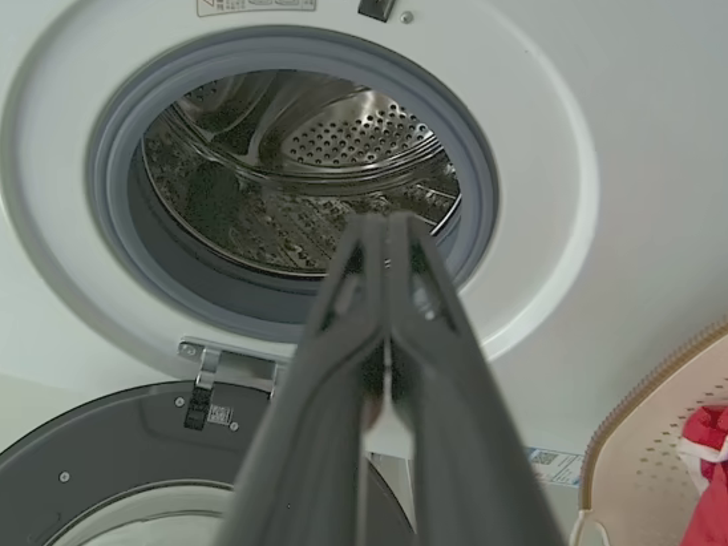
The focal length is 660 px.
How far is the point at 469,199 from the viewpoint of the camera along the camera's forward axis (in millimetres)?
537

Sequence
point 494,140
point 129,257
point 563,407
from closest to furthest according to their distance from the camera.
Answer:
point 494,140
point 129,257
point 563,407

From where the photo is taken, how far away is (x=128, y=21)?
0.429 m

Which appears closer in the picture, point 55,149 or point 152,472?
point 55,149

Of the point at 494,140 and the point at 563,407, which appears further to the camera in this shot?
the point at 563,407

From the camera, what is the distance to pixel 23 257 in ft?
1.862

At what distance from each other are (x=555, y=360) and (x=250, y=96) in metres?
0.497

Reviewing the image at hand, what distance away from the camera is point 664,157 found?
1.585ft

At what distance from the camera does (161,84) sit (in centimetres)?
46.4

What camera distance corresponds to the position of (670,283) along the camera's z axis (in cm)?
58.0

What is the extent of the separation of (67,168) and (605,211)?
0.429 metres

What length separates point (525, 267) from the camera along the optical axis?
1.930ft

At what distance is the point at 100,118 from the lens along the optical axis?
1.592 feet

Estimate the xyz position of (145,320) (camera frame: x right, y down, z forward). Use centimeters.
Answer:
(-21.4, 4.5, 65.5)

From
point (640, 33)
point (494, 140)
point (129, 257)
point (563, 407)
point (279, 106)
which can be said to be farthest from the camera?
point (279, 106)

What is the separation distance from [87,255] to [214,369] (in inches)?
6.76

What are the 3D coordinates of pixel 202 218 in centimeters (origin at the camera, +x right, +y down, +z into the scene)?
(-17.4, -5.9, 70.6)

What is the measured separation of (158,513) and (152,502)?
0.011 metres

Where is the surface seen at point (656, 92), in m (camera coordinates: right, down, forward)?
(0.204, -0.126, 0.443)

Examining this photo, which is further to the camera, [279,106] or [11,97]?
[279,106]

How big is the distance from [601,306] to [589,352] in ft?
0.226

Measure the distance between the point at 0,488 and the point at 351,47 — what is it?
474 millimetres

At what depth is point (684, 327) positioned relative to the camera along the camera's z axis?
623 mm
